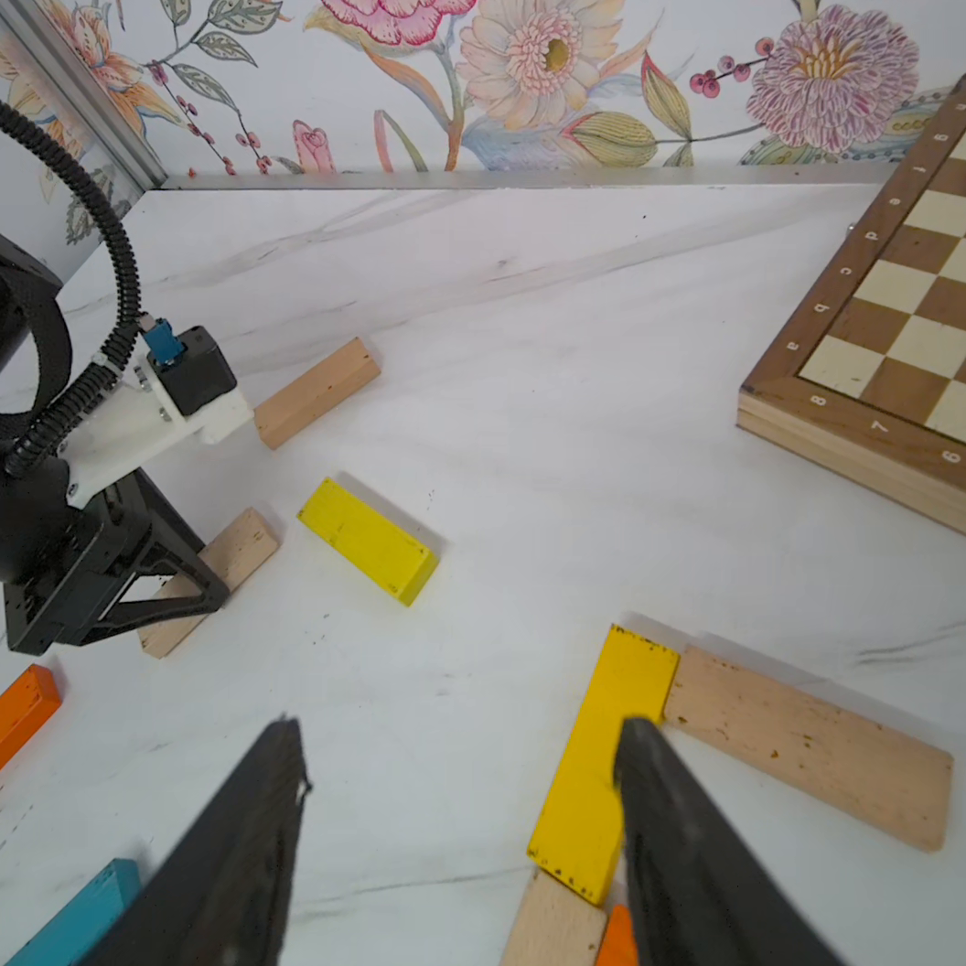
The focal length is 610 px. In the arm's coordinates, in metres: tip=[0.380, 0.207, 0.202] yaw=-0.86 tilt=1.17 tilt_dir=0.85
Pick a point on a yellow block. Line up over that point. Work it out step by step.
Yellow block: pixel (574, 845)
Going straight down, the gripper lands at: (613, 870)
Error right in the image ≈ -0.013 m
Error up in the image ≈ 0.008 m
Image right, in the arm's axes = (cos(yaw), sin(yaw)) = (cos(-0.86), sin(-0.86)) = (0.652, -0.758)
Image up, in the arm's axes = (-sin(yaw), cos(yaw)) = (0.758, 0.652)
Move = error right × image right + error up × image up = -0.013 × (0.652, -0.758) + 0.008 × (0.758, 0.652) = (-0.002, 0.015) m
Goal = tip + move = (0.380, 0.207) + (-0.002, 0.015) = (0.378, 0.222) m
Distance to move = √((-0.002)² + 0.015²) = 0.015 m
Lined up before the move (within 0.02 m)? 0.015 < 0.02, so yes
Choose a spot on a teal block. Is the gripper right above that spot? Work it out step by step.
Teal block: pixel (86, 917)
Going straight down, the gripper lands at: (613, 870)
Error right in the image ≈ -0.235 m
Error up in the image ≈ -0.012 m
Image right, in the arm's axes = (cos(yaw), sin(yaw)) = (cos(-0.86), sin(-0.86)) = (0.652, -0.758)
Image up, in the arm's axes = (-sin(yaw), cos(yaw)) = (0.758, 0.652)
Move = error right × image right + error up × image up = -0.235 × (0.652, -0.758) + (-0.012) × (0.758, 0.652) = (-0.162, 0.170) m
Goal = tip + move = (0.380, 0.207) + (-0.162, 0.170) = (0.218, 0.377) m
Distance to move = √((-0.162)² + 0.170²) = 0.235 m
Lined up (within 0.02 m)? 0.235 ≥ 0.02, so no
